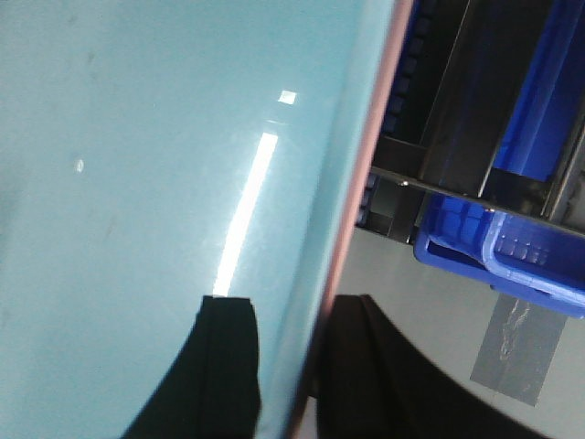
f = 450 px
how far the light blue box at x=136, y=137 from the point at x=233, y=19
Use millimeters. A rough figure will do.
63 mm
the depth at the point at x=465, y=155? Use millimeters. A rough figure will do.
274 mm
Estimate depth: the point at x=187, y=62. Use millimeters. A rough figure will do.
187 mm
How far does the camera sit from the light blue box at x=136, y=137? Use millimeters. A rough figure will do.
191 mm
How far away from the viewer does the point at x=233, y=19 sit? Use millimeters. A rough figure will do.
184 mm
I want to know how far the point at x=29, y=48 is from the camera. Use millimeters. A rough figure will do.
198 mm
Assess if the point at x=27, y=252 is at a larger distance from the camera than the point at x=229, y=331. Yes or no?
yes
